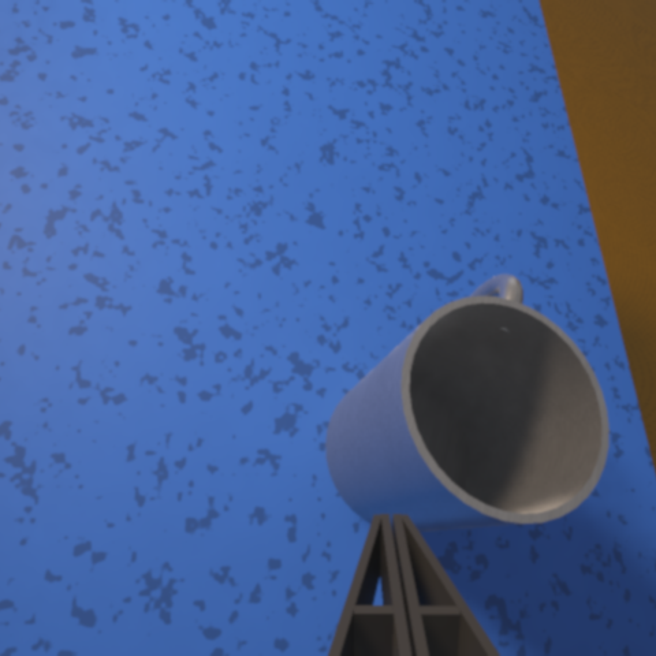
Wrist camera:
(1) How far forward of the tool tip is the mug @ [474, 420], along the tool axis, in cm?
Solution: Approximately 16.0cm.
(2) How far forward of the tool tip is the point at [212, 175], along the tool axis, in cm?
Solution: Approximately 22.8cm.
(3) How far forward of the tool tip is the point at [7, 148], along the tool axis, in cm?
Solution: Approximately 20.1cm.
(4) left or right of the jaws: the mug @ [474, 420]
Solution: The answer is right.
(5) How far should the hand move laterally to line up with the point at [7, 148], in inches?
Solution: Around 7.5in left.
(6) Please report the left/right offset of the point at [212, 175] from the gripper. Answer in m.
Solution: About 0.087m left.
